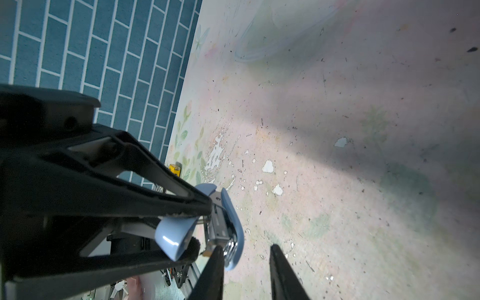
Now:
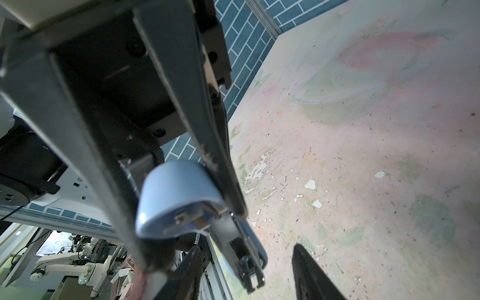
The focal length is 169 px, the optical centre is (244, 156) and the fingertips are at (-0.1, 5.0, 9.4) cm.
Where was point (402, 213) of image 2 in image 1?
[371, 191]
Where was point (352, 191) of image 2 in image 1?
[312, 169]
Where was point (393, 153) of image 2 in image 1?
[354, 110]
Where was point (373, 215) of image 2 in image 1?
[339, 198]
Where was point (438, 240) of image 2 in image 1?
[416, 222]
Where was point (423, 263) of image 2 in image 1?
[400, 253]
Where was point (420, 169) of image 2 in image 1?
[388, 128]
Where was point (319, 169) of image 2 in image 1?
[275, 146]
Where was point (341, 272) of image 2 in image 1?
[312, 270]
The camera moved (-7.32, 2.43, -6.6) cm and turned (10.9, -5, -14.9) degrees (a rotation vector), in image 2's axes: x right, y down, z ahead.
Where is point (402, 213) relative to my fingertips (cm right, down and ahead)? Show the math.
Same point in image 1: (371, 191)
Lens distortion: small
Corrected for the turn = (371, 191) rotated by (-10.9, 5, 14.9) degrees = (388, 270)
Shift in y = 270 − 213 = 57 px
Pixels from centre = 270 − 156 = 114 px
Depth = (focal length × move down − pixels from centre × move ahead) / shift = (169 × 2.43 − 114 × (-6.6)) / 57 = (410.67 − (-752.4)) / 57 = 1163.07 / 57 = 20.4 cm
Right of the camera ≈ 19.1 cm
Down from the camera ≈ 6.4 cm
Offset = (right, down, depth) − fingertips = (19.1, 6.4, 20.4) − (-0.1, 5.0, 9.4) = (19.2, 1.4, 11.0) cm
Between the fingers? no
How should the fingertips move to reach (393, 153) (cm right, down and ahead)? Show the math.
Same point in image 1: (354, 110)
Lens distortion: small, but non-square pixels can throw off triangulation
Depth by eye ≈ 22.9 cm
Right of the camera = (x − centre x) × depth / focal length = (393 − 244) × 22.9 / 169 = 20.2 cm
Down from the camera = (y − centre y) × depth / focal length = (153 − 156) × 22.9 / 169 = -0.4 cm
Offset = (right, down, depth) − fingertips = (20.2, -0.4, 22.9) − (-0.1, 5.0, 9.4) = (20.3, -5.4, 13.5) cm
Between the fingers? no
